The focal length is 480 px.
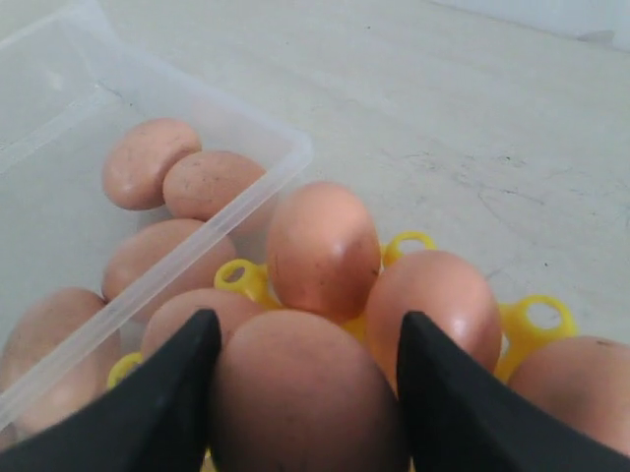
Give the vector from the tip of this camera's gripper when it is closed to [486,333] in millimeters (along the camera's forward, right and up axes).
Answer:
(21, 51, -2)

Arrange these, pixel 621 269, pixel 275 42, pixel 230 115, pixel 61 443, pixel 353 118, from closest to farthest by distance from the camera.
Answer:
1. pixel 61 443
2. pixel 621 269
3. pixel 230 115
4. pixel 353 118
5. pixel 275 42

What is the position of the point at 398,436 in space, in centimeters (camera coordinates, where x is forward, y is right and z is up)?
(9.7, 1.7, -4.4)

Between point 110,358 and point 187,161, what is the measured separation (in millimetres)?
101

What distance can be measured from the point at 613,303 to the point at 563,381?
4.02 inches

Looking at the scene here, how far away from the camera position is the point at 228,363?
99 millimetres

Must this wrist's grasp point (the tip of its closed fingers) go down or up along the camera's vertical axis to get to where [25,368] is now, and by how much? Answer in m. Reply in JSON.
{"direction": "down", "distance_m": 0.024}

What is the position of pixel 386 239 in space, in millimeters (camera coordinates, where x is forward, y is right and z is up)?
(242, 36, -12)

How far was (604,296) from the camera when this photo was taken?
0.662 ft

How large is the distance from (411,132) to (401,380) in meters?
0.202

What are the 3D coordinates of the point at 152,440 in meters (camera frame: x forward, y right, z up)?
(0.071, -0.023, -0.033)

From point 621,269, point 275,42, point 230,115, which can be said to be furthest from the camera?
point 275,42

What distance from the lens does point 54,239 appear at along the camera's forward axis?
285 millimetres

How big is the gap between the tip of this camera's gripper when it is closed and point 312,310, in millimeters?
52

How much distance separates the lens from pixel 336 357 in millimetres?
98

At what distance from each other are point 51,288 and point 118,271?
0.078 metres

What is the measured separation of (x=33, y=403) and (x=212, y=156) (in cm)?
12.8

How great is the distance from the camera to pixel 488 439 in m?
0.068

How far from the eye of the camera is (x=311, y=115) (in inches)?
12.66

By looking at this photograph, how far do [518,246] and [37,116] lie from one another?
0.331 m

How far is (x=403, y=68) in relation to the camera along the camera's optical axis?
0.338 m

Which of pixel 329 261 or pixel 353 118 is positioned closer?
pixel 329 261

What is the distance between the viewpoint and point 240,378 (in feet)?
0.311

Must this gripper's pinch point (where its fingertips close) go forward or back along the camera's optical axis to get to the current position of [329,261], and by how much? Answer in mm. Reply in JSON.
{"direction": "forward", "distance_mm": 46}

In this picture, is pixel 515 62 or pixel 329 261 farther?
pixel 515 62

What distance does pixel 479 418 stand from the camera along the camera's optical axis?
7.4 centimetres
